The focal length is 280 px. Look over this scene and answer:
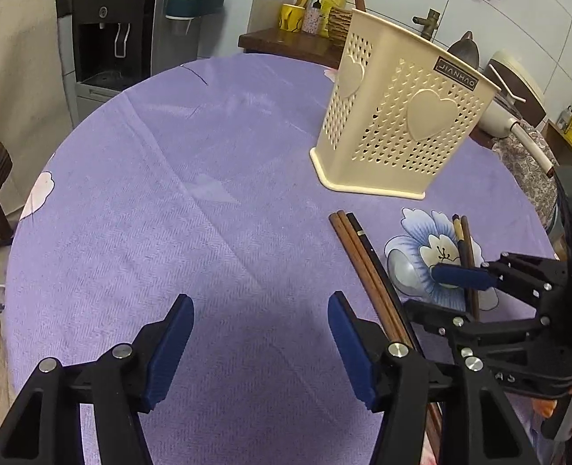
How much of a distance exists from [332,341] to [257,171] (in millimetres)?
152

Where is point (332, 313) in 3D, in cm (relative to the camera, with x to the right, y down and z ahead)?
(2.1, 3.5, 11.6)

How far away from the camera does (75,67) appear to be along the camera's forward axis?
0.55m

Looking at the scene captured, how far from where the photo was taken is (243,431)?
0.371 ft

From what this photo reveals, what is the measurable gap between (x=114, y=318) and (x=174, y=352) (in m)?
0.07

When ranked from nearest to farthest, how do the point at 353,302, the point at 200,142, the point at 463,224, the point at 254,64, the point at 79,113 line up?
1. the point at 353,302
2. the point at 200,142
3. the point at 463,224
4. the point at 254,64
5. the point at 79,113

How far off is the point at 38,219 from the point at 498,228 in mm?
501

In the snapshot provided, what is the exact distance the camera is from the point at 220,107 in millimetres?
288

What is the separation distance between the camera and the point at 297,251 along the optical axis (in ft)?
0.63

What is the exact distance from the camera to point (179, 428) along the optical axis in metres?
0.10

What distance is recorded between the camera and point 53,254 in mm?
137

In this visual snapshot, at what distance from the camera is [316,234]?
8.19 inches

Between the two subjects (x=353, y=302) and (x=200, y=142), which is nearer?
(x=353, y=302)

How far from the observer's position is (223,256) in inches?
6.89

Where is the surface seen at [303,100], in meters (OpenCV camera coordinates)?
(0.027, -0.181, 0.348)

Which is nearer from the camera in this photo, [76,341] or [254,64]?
[76,341]

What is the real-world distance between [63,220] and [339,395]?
0.729 feet
